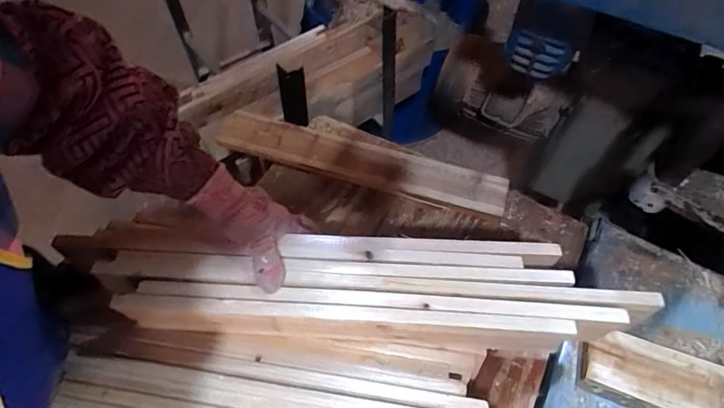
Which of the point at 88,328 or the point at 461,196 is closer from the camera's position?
the point at 88,328

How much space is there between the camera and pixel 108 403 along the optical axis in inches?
17.86

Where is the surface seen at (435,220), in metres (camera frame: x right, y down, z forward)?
(0.117, 0.026, 0.684)

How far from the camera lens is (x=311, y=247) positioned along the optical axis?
47.7 centimetres

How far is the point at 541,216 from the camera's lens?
689 mm

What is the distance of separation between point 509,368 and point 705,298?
330 mm

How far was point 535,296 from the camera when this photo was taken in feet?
1.476

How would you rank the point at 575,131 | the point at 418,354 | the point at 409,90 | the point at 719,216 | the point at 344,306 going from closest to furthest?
1. the point at 344,306
2. the point at 418,354
3. the point at 719,216
4. the point at 575,131
5. the point at 409,90

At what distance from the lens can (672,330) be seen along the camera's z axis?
599mm

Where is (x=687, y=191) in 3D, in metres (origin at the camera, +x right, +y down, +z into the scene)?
(0.495, -0.018, 0.654)

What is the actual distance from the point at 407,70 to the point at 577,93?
42.2cm

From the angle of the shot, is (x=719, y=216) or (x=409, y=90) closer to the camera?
(x=719, y=216)

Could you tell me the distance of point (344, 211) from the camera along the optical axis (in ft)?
2.237

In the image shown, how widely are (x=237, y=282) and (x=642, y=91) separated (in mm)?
731

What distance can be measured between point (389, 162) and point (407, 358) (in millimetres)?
337

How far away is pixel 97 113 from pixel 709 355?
2.549 ft

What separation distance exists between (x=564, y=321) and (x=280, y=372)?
0.306 metres

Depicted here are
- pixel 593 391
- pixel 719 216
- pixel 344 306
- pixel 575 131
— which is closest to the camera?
pixel 344 306

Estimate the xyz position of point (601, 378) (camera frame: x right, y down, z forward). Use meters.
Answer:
(0.306, 0.223, 0.550)

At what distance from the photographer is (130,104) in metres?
0.379

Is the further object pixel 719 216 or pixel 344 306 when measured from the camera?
pixel 719 216

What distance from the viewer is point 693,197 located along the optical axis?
2.135 ft

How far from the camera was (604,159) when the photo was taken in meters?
0.936
